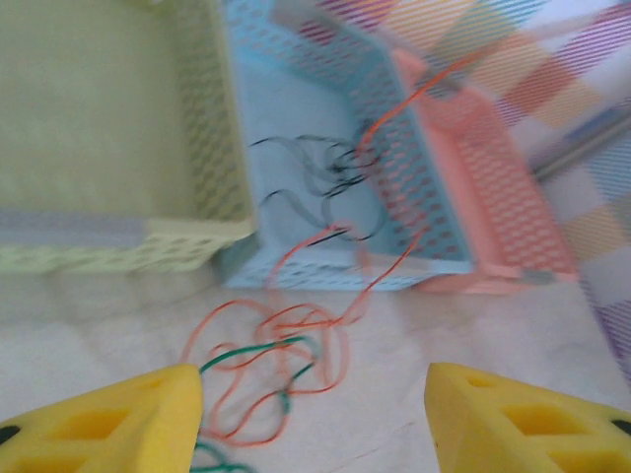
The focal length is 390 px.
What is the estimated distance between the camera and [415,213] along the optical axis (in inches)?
15.23

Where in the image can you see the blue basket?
[287,99]

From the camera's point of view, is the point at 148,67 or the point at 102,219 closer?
the point at 102,219

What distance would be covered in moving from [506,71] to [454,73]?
0.276 ft

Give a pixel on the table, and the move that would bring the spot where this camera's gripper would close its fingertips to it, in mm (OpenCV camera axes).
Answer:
(493,335), offset (212, 78, 353)

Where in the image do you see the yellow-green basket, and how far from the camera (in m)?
(108, 108), 0.298 m

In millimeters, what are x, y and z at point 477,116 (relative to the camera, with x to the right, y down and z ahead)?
(251, -181, 575)

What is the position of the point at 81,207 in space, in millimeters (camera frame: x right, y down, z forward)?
(-150, -20, 252)

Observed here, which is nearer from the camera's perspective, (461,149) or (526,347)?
(526,347)

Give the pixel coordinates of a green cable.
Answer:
(258, 347)

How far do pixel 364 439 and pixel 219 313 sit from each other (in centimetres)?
14.6

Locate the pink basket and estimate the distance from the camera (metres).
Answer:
[483,187], 0.559 metres

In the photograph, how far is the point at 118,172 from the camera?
10.93 inches

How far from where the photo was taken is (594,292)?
702 millimetres

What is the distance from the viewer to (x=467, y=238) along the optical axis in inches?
13.61

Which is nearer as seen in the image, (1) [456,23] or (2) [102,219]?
(2) [102,219]

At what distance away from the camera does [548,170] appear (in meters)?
0.784

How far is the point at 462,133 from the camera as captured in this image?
59.5 cm

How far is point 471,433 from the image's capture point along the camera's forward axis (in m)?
0.069

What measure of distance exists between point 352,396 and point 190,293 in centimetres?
14.9

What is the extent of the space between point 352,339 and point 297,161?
0.599 feet

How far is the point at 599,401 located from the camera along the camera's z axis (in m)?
0.509
